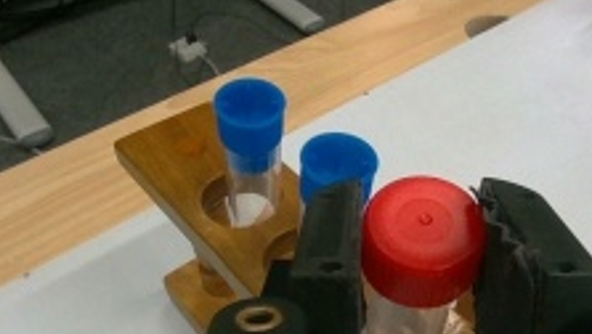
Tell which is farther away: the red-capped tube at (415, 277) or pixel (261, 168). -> Pixel (261, 168).
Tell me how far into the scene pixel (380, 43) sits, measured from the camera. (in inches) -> Approximately 16.6 in.
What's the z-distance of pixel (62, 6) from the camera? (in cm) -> That's 175.5 cm.
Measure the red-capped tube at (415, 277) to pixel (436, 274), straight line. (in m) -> 0.003 m or so.
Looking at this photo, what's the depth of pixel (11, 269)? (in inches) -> 11.3 in or so.
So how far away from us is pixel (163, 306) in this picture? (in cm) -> Approximately 24.2 cm.
